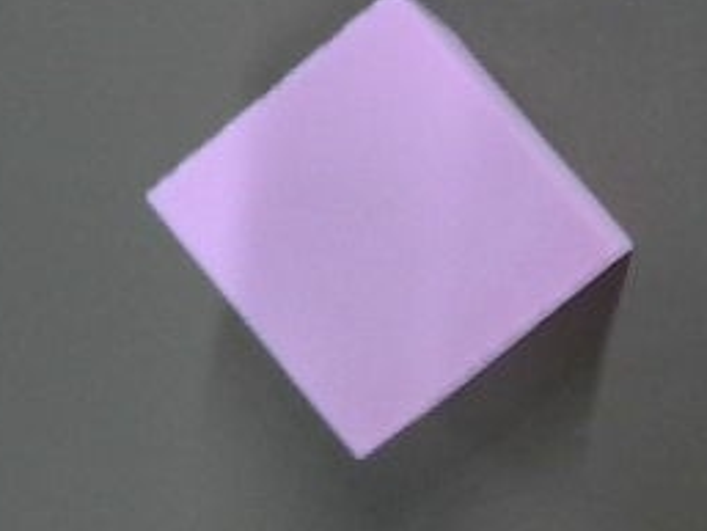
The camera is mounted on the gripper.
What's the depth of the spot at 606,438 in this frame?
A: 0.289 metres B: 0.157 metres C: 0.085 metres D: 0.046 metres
A

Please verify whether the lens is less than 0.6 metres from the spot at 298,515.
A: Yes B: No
A

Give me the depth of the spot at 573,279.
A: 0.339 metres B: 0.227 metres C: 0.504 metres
B

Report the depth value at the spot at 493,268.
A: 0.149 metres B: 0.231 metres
B

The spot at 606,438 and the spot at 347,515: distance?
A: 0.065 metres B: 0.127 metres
A

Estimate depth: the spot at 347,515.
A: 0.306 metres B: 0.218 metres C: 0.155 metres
A

